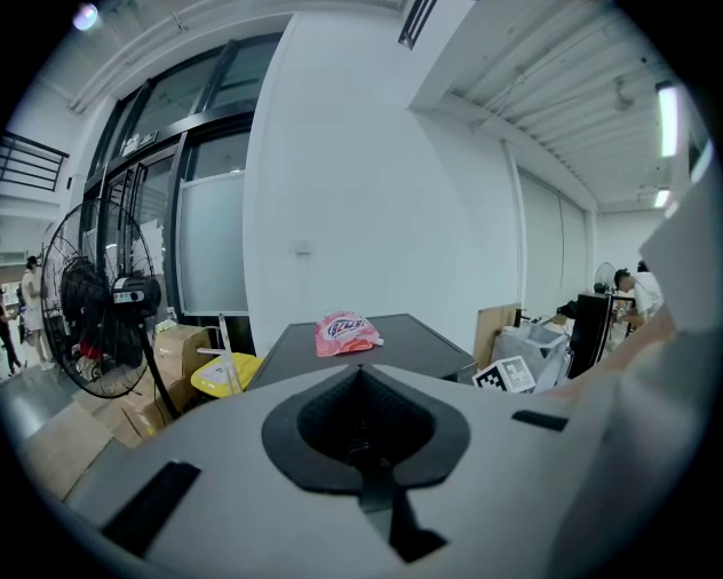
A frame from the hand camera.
Query: Please tell me the depth of the spot at pixel (386, 191) as seen from the camera.
Result: 102.5 centimeters.
Query: What's the spatial distance between the spot at pixel (442, 204) and the spot at pixel (356, 312)?
Result: 98.8 centimeters.
Query: Find the distance between the spot at pixel (450, 174) and the camera.
Result: 108.7 centimeters.
Query: Can you tell how far the spot at pixel (350, 139) is from the camera?
Result: 92.8 centimeters.
